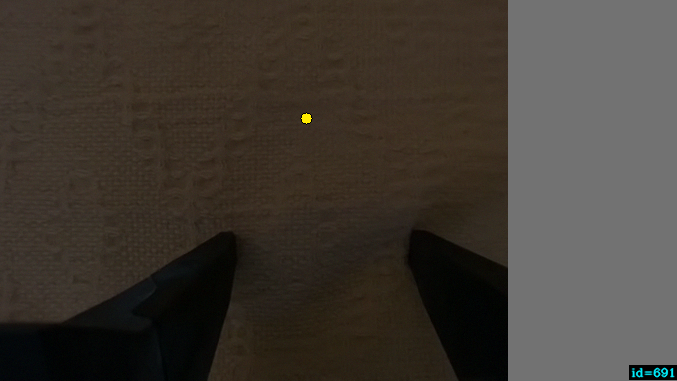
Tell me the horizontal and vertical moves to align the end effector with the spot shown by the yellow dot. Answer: left: 0.6 centimeters / up: 4.0 centimeters
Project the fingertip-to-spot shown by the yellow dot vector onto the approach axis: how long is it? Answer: 0.6 centimeters
